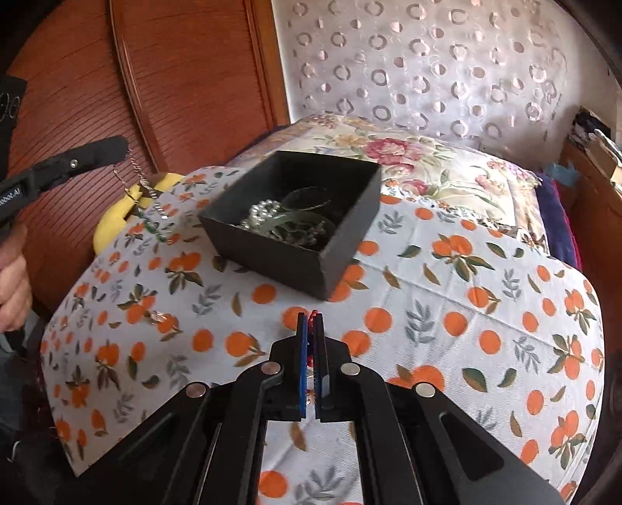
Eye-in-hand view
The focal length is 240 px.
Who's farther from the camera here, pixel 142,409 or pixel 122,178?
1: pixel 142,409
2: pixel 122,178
2

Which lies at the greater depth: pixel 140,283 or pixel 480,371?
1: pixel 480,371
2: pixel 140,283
2

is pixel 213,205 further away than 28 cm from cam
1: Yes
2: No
2

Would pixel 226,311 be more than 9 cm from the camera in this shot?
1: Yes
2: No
1

